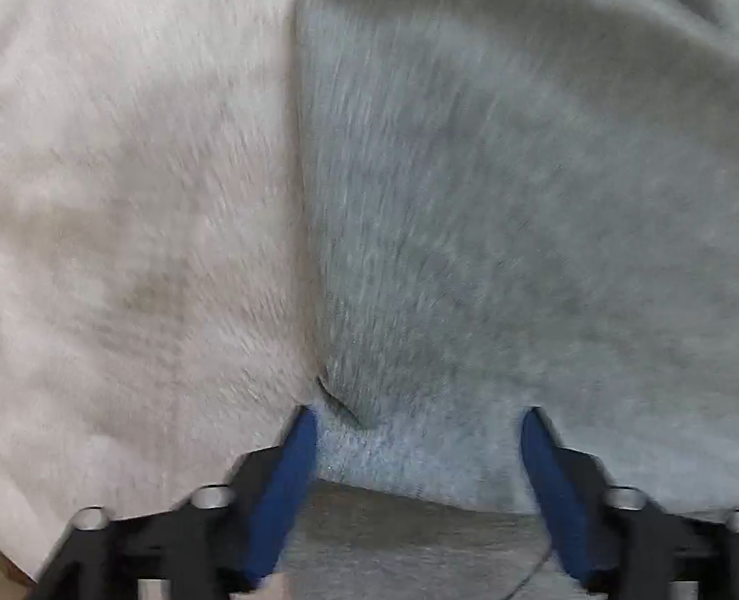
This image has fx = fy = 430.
how far away is pixel 660,421 from the camera in this shot
[mm] 119 mm
Measure the straight-line distance from pixel 189,15 to pixel 660,421. [mm] 247 mm
the depth at pixel 189,15, in mm? 147 mm
